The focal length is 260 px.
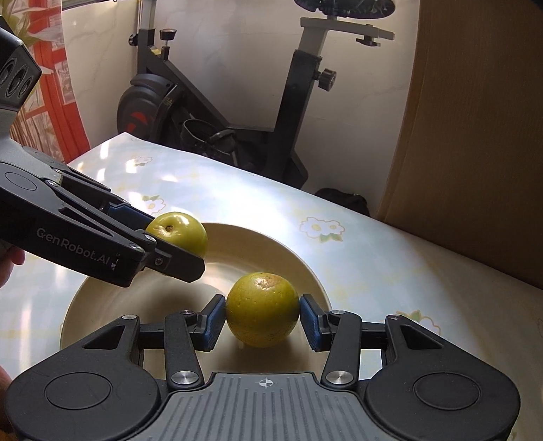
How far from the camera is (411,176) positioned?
0.849ft

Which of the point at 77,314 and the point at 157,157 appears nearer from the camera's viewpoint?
the point at 77,314

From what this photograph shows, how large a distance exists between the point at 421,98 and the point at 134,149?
1.493 feet

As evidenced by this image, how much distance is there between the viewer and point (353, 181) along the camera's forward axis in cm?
96.8

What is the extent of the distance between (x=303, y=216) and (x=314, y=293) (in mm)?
121

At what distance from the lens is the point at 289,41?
0.759 metres

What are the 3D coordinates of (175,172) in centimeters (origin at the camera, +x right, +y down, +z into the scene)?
(-13.6, -6.9, 35.5)

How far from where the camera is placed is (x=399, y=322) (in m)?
0.084

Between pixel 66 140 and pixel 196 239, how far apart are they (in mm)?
787

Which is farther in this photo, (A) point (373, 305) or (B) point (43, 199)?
(A) point (373, 305)

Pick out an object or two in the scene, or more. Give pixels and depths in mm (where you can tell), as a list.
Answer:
- plate [303,260]
- red-orange curtain [60,98]: 542 mm
- exercise bike [193,97]: 739 mm

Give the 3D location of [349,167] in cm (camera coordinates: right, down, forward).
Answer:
(29.2, -20.0, 94.6)

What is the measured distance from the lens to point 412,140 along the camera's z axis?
23.7cm

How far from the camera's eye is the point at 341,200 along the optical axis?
962 mm

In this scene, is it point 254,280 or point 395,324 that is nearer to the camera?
point 395,324

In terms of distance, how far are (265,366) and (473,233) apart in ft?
0.892

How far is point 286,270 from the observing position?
0.648 ft

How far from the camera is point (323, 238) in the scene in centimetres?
25.8
